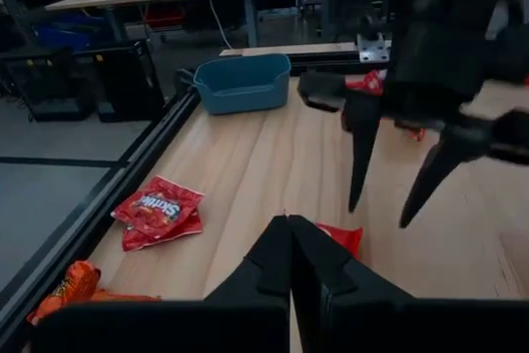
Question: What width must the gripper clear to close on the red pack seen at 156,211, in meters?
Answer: 0.09 meters

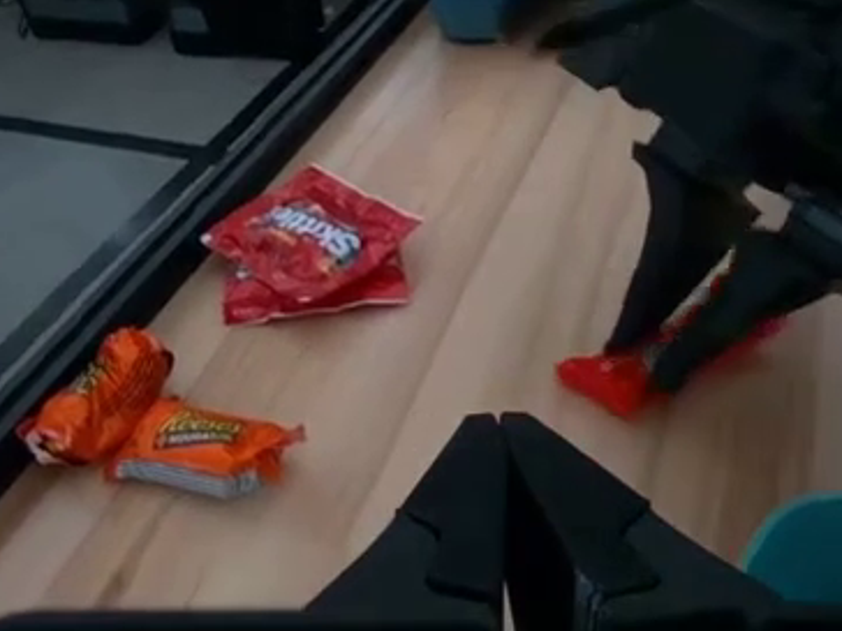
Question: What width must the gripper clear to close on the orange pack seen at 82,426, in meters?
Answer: 0.03 meters

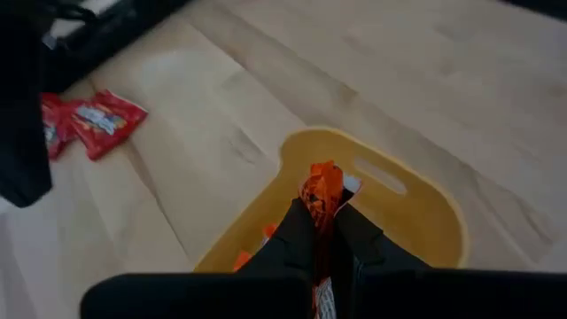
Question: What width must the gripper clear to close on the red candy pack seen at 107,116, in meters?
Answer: 0.06 meters

